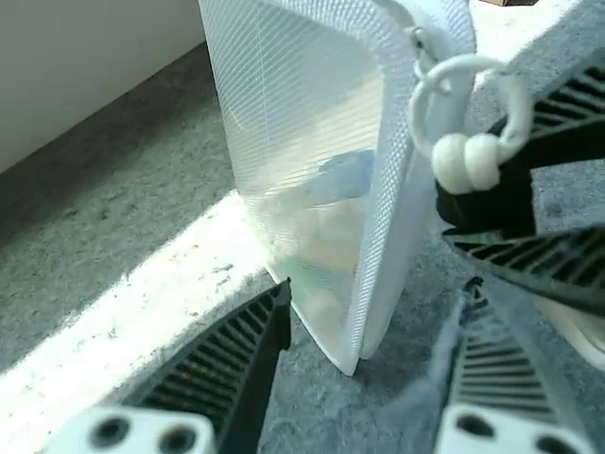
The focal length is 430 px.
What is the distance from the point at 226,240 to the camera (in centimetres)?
34.4

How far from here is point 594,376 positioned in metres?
0.23

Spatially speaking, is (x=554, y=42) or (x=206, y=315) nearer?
(x=206, y=315)

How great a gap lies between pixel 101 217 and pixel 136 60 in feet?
0.59

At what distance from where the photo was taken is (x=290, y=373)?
10.57 inches

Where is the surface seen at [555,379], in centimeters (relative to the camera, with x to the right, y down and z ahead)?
(4.6, 2.8, 7.8)

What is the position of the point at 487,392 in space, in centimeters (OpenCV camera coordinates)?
(3.2, 2.9, 7.5)

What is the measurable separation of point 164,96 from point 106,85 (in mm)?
60

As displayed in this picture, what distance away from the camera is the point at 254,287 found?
12.27 inches

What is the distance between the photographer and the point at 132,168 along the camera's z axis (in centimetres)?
42.0

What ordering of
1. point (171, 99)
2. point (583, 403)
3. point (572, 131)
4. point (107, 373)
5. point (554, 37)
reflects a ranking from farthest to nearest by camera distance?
1. point (171, 99)
2. point (554, 37)
3. point (107, 373)
4. point (583, 403)
5. point (572, 131)

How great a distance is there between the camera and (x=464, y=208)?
86 millimetres

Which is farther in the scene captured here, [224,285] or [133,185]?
[133,185]

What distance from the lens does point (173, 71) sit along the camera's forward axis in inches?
19.92

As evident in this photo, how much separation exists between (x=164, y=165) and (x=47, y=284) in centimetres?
14.5

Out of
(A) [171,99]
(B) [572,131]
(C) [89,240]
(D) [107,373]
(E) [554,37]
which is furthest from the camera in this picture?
(A) [171,99]

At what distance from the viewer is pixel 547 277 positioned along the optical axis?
0.07 m

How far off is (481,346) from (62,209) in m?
0.41

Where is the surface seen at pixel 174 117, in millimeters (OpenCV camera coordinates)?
(-137, -117, 457)

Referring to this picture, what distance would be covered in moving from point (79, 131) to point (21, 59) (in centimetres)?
10.0

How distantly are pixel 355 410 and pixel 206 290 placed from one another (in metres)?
0.14

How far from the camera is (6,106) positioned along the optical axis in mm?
394

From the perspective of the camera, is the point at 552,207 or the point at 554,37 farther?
the point at 554,37
